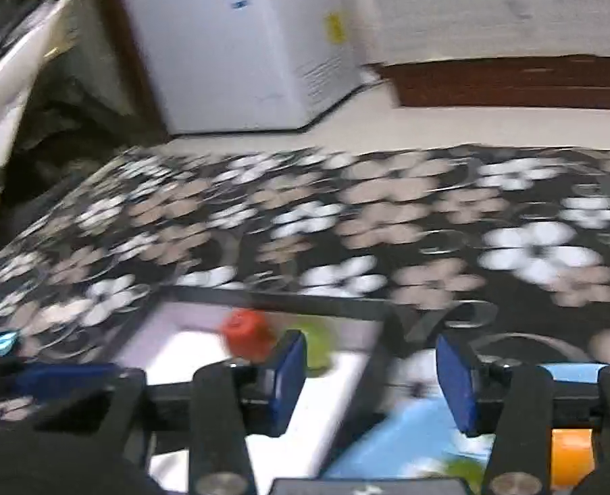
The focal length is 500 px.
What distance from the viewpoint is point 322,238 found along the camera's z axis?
42.6 centimetres

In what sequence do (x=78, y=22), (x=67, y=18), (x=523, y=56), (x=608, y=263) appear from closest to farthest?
(x=608, y=263)
(x=67, y=18)
(x=523, y=56)
(x=78, y=22)

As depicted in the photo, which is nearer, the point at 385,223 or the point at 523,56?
the point at 385,223

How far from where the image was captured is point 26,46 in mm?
1055

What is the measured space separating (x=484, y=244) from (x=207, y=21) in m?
1.834

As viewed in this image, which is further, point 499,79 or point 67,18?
point 499,79

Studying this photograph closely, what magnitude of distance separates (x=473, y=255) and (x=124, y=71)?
2.331 meters

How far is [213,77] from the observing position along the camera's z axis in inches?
79.62

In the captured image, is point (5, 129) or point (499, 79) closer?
point (5, 129)

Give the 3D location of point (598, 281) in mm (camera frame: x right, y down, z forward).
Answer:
(187, 24, 283)

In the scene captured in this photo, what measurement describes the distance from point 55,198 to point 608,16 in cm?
169.8

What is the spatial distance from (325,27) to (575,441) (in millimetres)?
2062

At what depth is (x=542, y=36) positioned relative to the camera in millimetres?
1411

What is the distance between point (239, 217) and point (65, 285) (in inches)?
8.01

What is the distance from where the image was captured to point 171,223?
53.7cm

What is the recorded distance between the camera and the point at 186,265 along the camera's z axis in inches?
17.82

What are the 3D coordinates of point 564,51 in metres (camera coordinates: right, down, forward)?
(0.839, -0.644, 1.399)

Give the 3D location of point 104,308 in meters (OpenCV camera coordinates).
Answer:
(-0.185, 0.057, 0.434)

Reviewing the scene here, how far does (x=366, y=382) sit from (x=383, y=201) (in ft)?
0.766

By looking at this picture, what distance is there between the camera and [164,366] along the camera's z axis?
1.118 ft

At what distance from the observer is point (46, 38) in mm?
1114

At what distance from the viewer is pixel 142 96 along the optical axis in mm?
2278

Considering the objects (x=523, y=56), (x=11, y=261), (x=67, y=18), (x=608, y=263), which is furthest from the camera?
(x=523, y=56)
